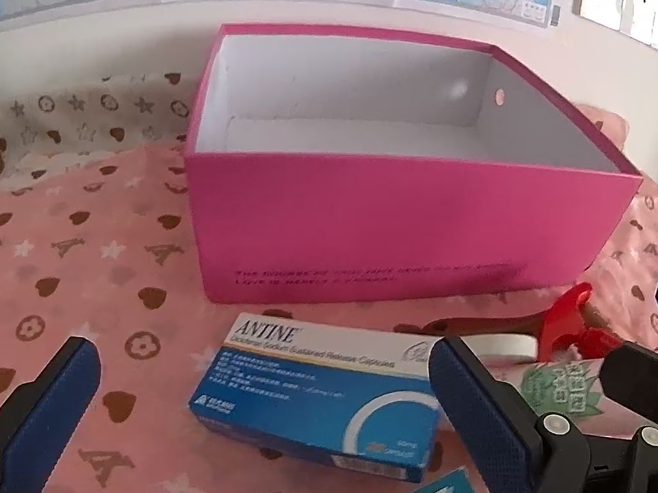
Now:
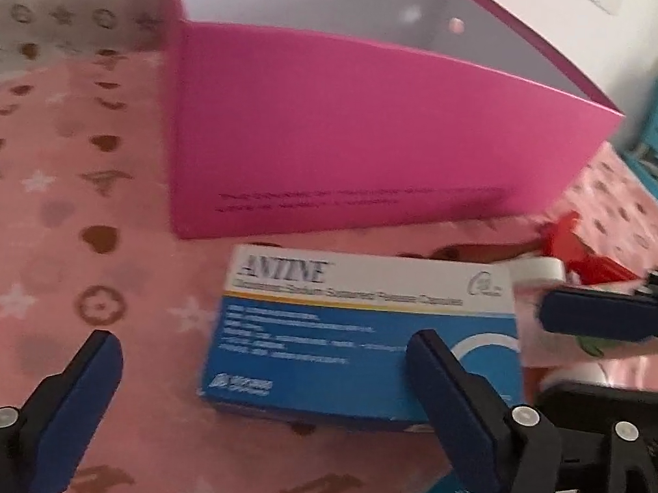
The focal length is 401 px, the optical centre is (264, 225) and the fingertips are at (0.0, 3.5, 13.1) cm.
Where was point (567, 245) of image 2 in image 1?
[566, 319]
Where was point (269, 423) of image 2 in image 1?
[246, 446]
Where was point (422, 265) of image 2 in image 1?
[373, 335]
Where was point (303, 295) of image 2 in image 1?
[274, 349]
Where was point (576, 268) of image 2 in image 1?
[574, 341]
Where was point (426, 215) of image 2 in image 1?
[430, 291]
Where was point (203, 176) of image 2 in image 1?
[217, 259]
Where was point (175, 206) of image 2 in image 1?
[204, 278]
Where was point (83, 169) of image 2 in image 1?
[148, 242]
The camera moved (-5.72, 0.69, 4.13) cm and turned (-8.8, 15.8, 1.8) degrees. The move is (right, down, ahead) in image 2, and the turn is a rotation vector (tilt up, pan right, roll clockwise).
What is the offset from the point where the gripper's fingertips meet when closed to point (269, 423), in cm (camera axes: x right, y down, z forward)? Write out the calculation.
In image 1: (246, 446)
Lens distortion: large, but it has little effect on this depth
Without the rotation = (246, 446) rotated by (8.8, -15.8, -1.8) degrees = (142, 382)
Disparity in x = 142 - 269 = -127 px
Pixels from centre = 142 - 264 = -122 px
Depth = (focal length × move right - pixels from centre × move ahead) / disparity = (401 × (-5.72) - (-122) × 4.13) / (-127) = (-2293.72 - (-503.86)) / (-127) = -1789.86 / (-127) = 14.1 cm
Right of the camera ≈ 0.2 cm
Down from the camera ≈ 7.6 cm
From the fingertips = (right, down, depth) - fingertips = (0.2, 7.6, 14.1) - (0.0, 3.5, 13.1) = (0.2, 4.1, 1.0) cm
Would the fingertips close on that exact spot? no
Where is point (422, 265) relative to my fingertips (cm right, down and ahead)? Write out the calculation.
In image 1: (373, 335)
Lens distortion: small
Without the rotation = (373, 335) rotated by (8.8, -15.8, -1.8) degrees = (260, 266)
Disparity in x = 260 - 422 = -162 px
Pixels from centre = 260 - 264 = -4 px
Depth = (focal length × move right - pixels from centre × move ahead) / disparity = (401 × (-5.72) - (-4) × 4.13) / (-162) = (-2293.72 - (-16.52)) / (-162) = -2277.2 / (-162) = 14.1 cm
Right of the camera ≈ 5.8 cm
Down from the camera ≈ 1.5 cm
From the fingertips = (right, down, depth) - fingertips = (5.8, 1.5, 14.1) - (0.0, 3.5, 13.1) = (5.8, -2.0, 1.0) cm
Would the fingertips close on that exact spot? no
